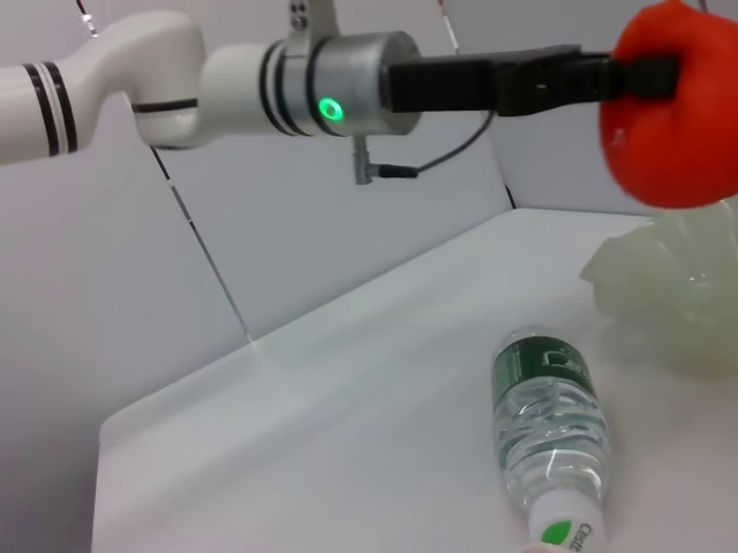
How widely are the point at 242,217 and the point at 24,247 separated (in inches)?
9.67

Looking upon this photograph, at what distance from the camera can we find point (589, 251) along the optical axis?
71.7 centimetres

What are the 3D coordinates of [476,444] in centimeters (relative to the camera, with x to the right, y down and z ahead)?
(6.7, 11.2, 47.2)

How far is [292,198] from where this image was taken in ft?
2.91

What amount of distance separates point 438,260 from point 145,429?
40.3 cm

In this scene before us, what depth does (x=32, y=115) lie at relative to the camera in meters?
0.43

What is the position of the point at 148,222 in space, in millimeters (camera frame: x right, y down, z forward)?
(-273, -66, 837)

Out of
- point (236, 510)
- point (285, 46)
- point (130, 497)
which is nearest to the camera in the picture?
point (285, 46)

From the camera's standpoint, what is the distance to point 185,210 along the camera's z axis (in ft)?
2.79

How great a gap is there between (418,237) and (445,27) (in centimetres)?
27.7

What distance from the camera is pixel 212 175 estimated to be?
852 millimetres

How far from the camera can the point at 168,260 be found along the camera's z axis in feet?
2.79

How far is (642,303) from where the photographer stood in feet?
1.66

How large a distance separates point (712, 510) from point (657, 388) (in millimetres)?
121

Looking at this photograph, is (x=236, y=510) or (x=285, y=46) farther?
(x=236, y=510)

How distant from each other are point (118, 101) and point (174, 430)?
379 millimetres

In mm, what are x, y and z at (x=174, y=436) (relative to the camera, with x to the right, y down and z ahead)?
(-201, 157, 699)

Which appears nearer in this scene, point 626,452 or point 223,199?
point 626,452

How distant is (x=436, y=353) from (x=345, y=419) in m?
0.11

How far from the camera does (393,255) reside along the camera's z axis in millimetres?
945

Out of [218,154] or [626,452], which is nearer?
[626,452]

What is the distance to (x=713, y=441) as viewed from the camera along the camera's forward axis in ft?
1.26

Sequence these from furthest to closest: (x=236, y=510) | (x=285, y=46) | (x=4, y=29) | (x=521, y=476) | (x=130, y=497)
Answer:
(x=4, y=29) → (x=130, y=497) → (x=236, y=510) → (x=285, y=46) → (x=521, y=476)
